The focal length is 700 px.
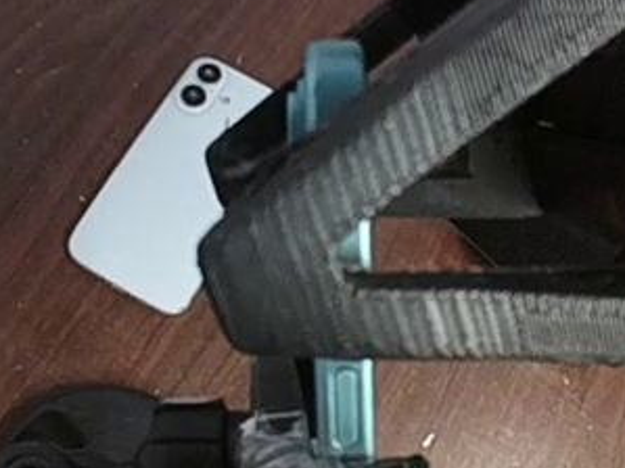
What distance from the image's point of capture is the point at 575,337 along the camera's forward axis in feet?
0.258

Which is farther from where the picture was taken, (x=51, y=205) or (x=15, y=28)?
(x=15, y=28)

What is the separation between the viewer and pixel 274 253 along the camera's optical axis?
0.257ft

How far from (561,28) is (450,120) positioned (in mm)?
15

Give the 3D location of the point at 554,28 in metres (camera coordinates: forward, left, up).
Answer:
(0.068, -0.025, 0.021)

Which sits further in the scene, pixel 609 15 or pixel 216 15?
pixel 216 15

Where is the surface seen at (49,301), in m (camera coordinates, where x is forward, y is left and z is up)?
(0.340, 0.133, -0.036)

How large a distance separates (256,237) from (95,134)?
326mm

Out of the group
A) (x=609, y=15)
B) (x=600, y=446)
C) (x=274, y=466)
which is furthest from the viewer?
(x=600, y=446)

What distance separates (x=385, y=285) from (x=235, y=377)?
0.923ft

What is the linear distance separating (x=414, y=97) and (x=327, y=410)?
0.139ft

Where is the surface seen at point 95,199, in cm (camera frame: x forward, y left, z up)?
(35.8, 11.4, 1.7)

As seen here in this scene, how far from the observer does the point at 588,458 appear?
1.226 ft

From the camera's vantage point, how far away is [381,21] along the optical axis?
0.127 meters

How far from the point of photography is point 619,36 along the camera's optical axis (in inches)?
3.07

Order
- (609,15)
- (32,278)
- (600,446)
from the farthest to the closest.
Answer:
1. (600,446)
2. (32,278)
3. (609,15)

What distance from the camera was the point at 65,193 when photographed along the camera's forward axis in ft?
1.187

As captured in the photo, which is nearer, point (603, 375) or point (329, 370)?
point (329, 370)

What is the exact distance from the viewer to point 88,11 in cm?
40.5

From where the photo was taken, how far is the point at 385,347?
0.081m

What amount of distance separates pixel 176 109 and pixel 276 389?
1.015 ft

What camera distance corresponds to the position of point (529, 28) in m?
0.069
